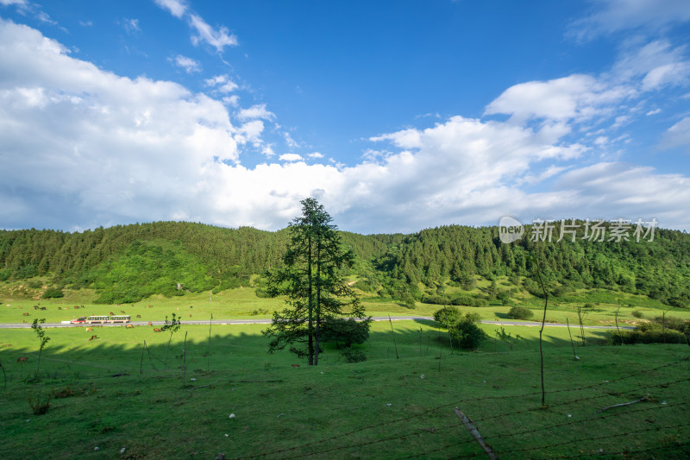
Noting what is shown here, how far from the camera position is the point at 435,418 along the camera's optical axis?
31.2ft

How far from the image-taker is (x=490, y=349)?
139 ft

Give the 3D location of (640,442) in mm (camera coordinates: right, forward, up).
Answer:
(7698, 7555, -5529)

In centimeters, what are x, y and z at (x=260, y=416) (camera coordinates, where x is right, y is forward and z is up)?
(-286, 986, -634)

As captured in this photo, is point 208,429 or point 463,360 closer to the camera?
point 208,429

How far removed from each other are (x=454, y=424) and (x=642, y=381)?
1165 cm

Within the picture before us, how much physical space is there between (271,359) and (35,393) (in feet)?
72.4

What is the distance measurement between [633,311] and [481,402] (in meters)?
97.8

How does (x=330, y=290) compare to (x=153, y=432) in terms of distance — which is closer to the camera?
(x=153, y=432)

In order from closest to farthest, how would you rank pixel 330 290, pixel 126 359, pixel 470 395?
pixel 470 395 < pixel 330 290 < pixel 126 359

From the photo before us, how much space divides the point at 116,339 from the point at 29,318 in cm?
3526

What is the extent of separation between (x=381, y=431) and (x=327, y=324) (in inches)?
622

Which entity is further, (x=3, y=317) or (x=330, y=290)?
(x=3, y=317)

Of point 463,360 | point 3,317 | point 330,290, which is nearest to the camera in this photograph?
point 463,360

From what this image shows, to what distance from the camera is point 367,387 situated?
1320 centimetres

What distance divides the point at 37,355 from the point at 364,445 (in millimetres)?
41219

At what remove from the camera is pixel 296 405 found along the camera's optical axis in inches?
435

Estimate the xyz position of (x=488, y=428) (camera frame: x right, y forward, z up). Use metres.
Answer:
(4.31, 8.70, -5.95)

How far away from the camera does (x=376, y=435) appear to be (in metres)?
8.28

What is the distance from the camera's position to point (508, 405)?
34.9ft

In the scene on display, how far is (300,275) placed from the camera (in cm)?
2339

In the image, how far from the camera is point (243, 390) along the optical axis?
13.0 m

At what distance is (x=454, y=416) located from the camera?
9562mm
